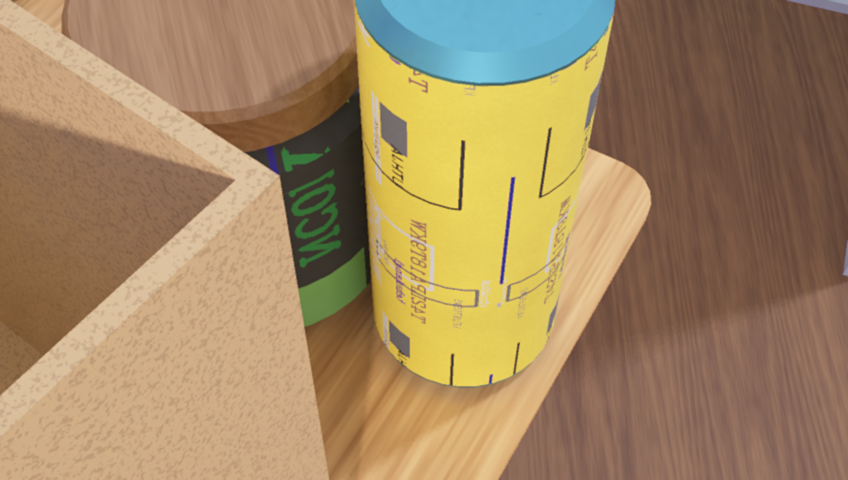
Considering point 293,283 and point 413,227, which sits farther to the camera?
point 413,227

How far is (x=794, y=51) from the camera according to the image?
1423 millimetres

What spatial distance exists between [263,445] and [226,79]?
0.096 m

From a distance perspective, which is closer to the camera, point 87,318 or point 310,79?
point 87,318

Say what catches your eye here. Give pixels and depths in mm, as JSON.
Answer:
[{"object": "can", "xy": [474, 172], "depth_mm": 240}]

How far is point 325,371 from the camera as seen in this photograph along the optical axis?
1.078 feet

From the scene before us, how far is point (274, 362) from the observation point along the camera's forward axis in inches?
7.30

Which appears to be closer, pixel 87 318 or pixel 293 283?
pixel 87 318

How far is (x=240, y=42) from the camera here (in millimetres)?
267

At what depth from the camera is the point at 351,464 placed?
312 mm

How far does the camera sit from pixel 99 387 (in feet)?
0.476

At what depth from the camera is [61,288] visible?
25.9 cm

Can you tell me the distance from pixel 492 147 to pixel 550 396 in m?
0.943

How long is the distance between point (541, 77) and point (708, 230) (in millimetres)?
1090

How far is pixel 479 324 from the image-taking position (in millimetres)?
292

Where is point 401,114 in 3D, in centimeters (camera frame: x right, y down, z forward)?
(-0.5, -2.6, 23.4)

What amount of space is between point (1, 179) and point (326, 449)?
125 millimetres

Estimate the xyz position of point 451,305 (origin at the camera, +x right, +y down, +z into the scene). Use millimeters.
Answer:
(7, 16, 285)
